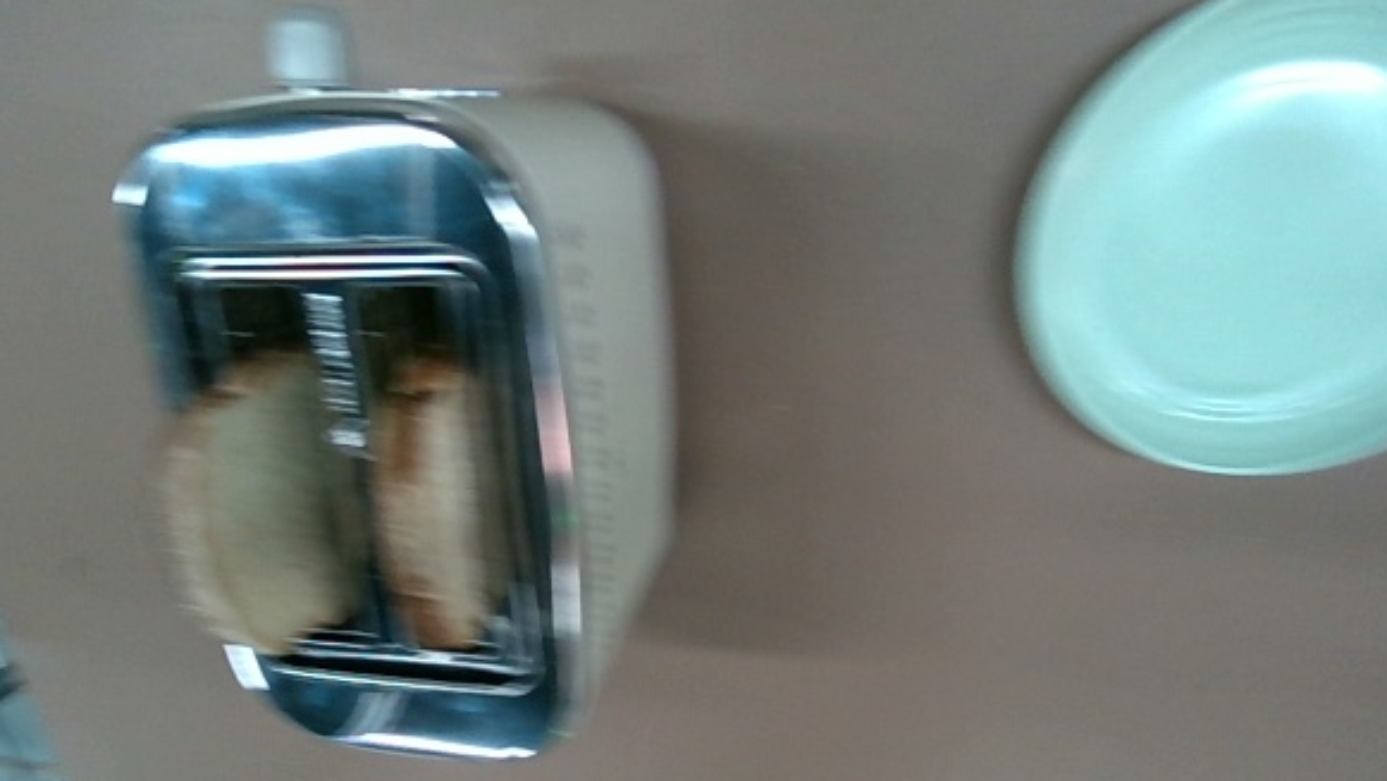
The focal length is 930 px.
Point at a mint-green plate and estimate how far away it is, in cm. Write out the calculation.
Location: (1206, 256)
Opposite edges: (1209, 3), (1209, 469)
Size in pixels = 469 - 3 = 466 px
Real size ≈ 19.0 cm
Depth = focal length × real size / size in pixels = 930 × 19.0 / 466 = 37.9 cm
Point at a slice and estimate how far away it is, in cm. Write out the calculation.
Location: (268, 531)
Opposite edges: (219, 385), (302, 632)
Size in pixels = √((302 - 219)² + (632 - 385)²) = 261 px
Real size ≈ 9.6 cm
Depth = focal length × real size / size in pixels = 930 × 9.6 / 261 = 34.2 cm
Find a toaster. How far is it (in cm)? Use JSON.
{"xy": [347, 228], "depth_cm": 28.8}
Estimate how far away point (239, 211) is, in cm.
29.4
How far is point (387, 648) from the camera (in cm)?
36.4
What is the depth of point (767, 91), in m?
0.41
